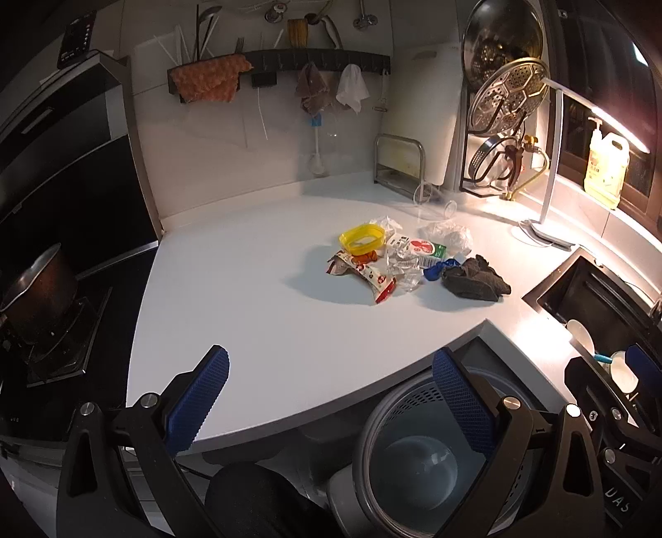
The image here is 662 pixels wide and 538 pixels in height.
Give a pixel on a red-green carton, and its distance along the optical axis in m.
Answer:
(422,247), 0.400 m

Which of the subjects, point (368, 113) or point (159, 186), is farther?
point (368, 113)

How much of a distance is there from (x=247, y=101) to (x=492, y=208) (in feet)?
2.411

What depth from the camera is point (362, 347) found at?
28.5 centimetres

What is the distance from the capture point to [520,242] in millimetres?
464

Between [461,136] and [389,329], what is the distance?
0.537 meters

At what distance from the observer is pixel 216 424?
0.206 meters

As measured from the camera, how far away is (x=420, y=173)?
57.3 centimetres

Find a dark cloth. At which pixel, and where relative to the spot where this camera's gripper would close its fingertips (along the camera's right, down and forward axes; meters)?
(473,279), offset (0.202, -0.032, 0.189)

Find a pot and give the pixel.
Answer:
(37, 294)

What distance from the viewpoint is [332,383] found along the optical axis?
0.248 meters

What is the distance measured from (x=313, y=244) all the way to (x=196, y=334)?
0.266 meters

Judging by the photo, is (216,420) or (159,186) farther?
(159,186)

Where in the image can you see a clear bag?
(448, 234)

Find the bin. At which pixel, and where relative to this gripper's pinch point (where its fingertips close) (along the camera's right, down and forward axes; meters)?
(418, 468), offset (0.174, 0.347, 0.248)

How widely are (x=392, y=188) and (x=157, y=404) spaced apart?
75.7 cm

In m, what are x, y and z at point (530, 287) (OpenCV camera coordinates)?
(0.350, 0.018, 0.345)

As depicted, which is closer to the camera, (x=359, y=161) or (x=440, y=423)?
(x=440, y=423)

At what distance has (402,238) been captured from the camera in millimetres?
427

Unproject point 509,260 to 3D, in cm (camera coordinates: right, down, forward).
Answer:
(35.2, -3.2, 40.9)

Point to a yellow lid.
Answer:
[362, 243]

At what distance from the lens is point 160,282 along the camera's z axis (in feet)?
1.319

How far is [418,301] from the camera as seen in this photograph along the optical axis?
0.339 meters
